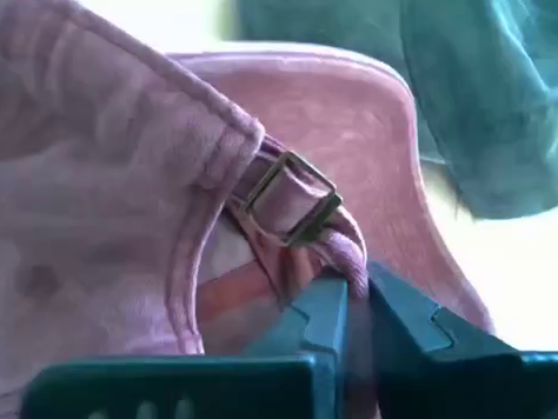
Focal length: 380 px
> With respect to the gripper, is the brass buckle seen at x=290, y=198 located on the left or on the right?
left
